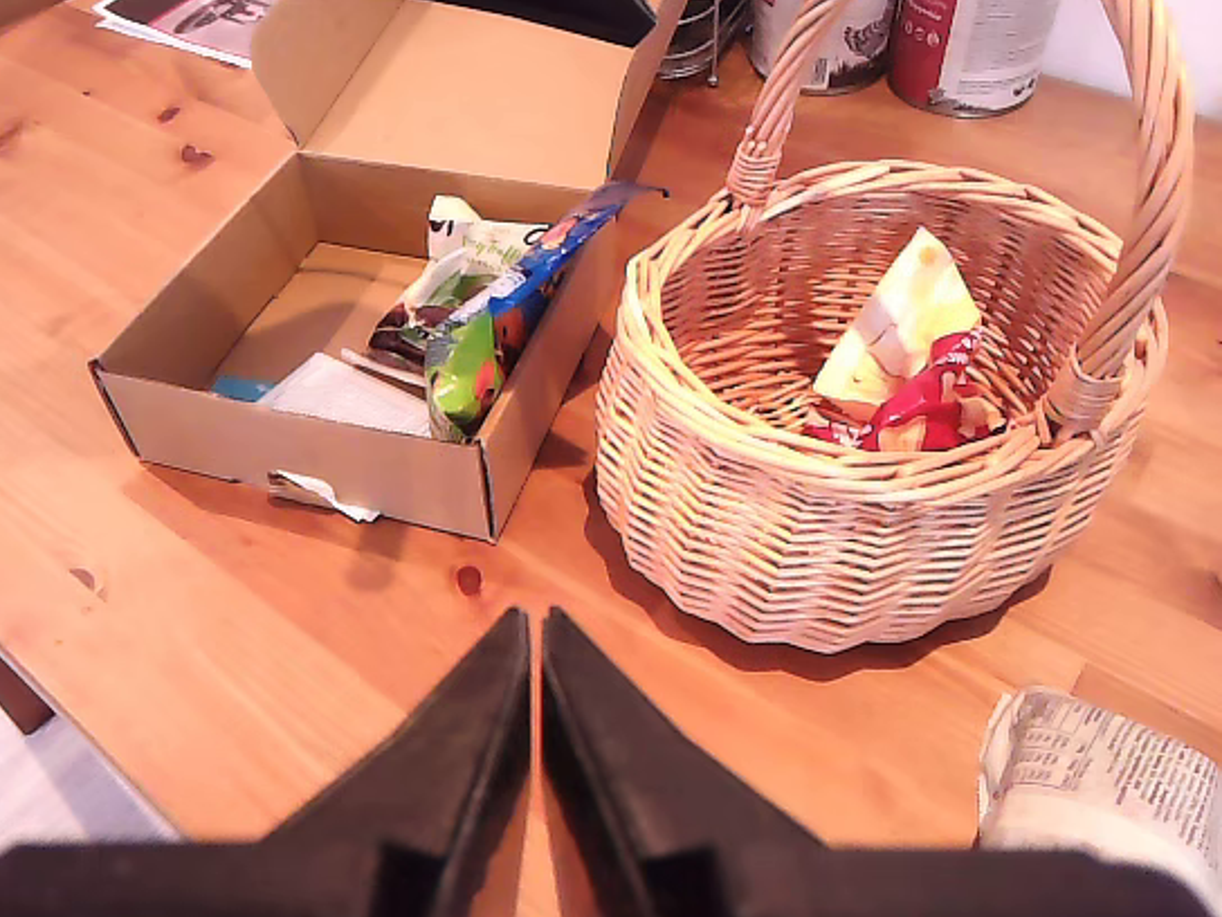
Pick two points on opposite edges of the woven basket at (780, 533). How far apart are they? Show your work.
True size ≈ 17.8 cm
Edges: (736, 162), (1137, 424)
Size in pixels = √((1137 − 736)² + (424 − 162)²) = 479 px
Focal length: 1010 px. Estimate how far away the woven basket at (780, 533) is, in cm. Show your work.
Depth = focal length × true size / size in pixels = 1010 × 17.8 / 479 = 37.5 cm
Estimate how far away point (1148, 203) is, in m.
0.27
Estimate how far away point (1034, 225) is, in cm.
42.5
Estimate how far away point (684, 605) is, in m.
0.41
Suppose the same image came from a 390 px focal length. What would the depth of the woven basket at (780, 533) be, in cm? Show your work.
Depth = focal length × true size / size in pixels = 390 × 17.8 / 479 = 14.5 cm
